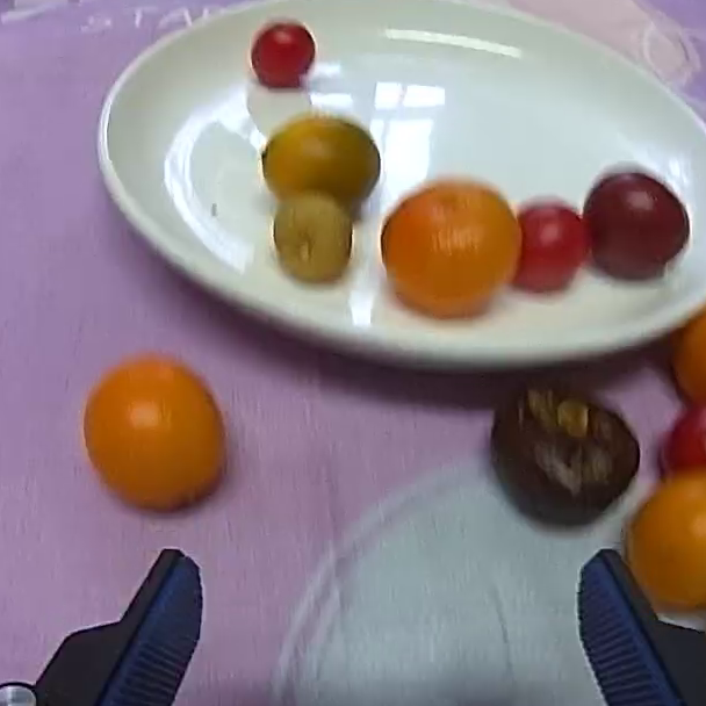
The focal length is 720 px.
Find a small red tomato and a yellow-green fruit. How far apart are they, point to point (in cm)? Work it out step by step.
Small red tomato: pixel (556, 242), depth ≈ 22.6 cm
Yellow-green fruit: pixel (317, 153), depth ≈ 22.9 cm
Difference across the image ≈ 8.4 cm
Depth difference = 22.9 - 22.6 = 0.3 cm
Distance = √(difference across the image² + depth difference²) = √(8.4² + 0.3²) = 8.4 cm
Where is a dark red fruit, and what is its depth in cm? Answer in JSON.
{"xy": [633, 216], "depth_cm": 22.9}
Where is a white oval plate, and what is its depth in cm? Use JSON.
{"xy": [511, 101], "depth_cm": 32.6}
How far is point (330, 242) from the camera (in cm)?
22.1
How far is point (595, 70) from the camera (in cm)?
32.4
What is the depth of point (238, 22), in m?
0.307
